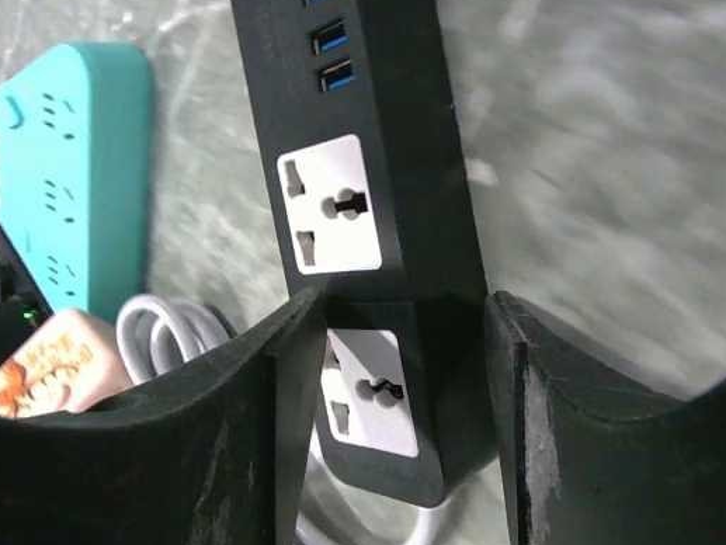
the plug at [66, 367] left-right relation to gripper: left
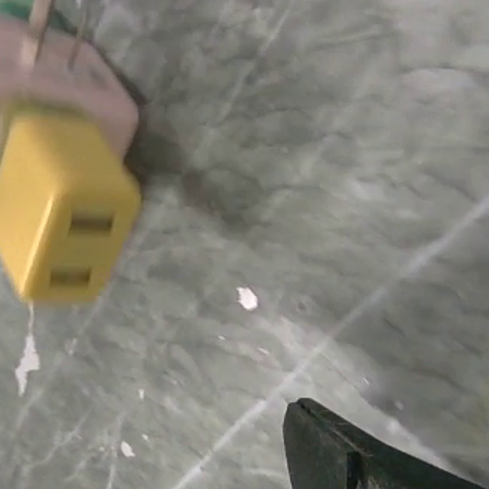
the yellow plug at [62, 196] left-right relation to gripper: left
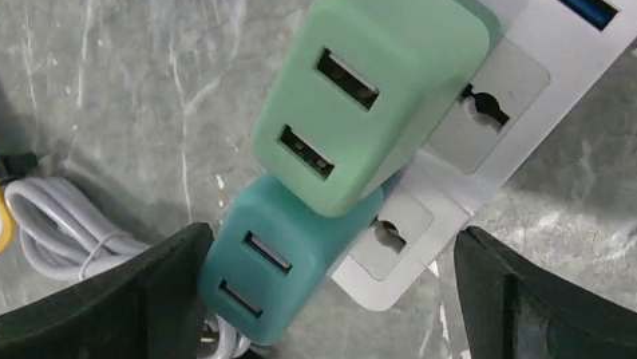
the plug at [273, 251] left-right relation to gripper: left
